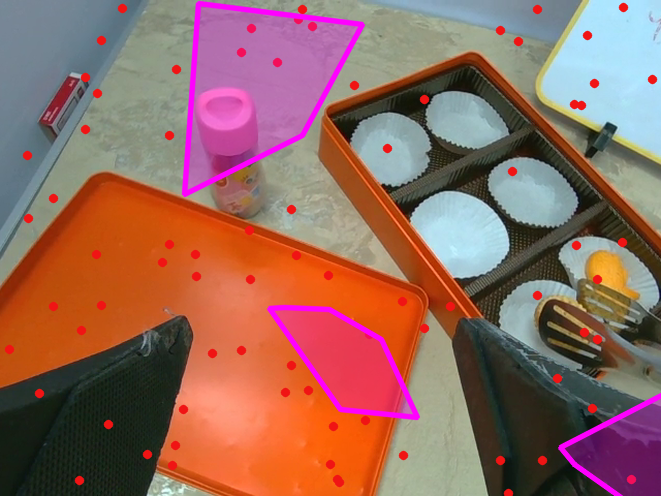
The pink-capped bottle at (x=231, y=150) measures 0.04 m across.
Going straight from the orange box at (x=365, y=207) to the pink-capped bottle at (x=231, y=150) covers 0.14 m.
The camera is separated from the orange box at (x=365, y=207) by 0.41 m.
